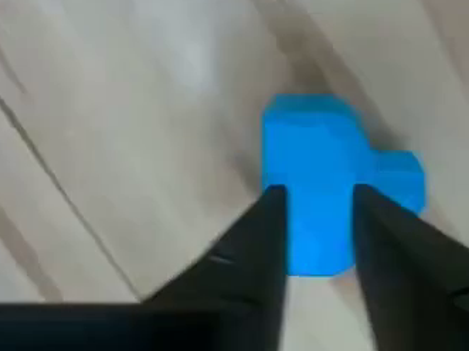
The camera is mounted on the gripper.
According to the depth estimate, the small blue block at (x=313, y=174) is 14.3 cm from the camera.
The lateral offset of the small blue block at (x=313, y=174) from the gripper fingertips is 0.2 cm left.
